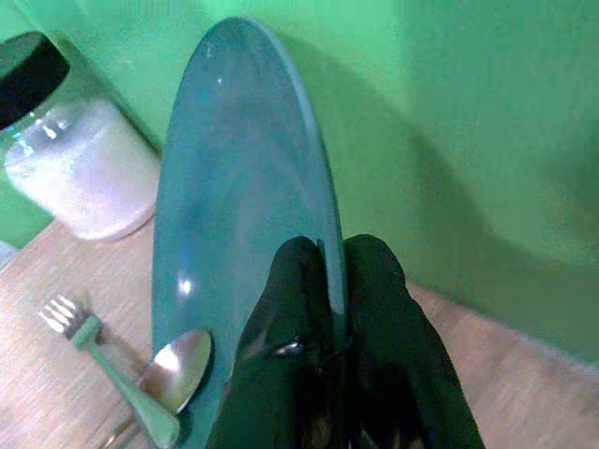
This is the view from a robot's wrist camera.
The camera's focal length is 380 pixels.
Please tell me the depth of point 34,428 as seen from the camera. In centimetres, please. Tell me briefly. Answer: Looking through the camera, point 34,428 is about 27.0cm away.
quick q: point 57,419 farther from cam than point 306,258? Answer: yes
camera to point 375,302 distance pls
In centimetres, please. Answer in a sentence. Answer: From where the picture was taken, point 375,302 is about 6.8cm away.
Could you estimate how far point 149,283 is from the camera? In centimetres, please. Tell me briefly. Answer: Point 149,283 has a depth from the camera of 31.1cm.
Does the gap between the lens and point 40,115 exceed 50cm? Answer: no
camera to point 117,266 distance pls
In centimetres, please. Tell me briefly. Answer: The photo places point 117,266 at a depth of 33.8cm.
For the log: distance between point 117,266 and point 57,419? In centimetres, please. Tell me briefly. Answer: distance from point 117,266 to point 57,419 is roughly 12.3cm
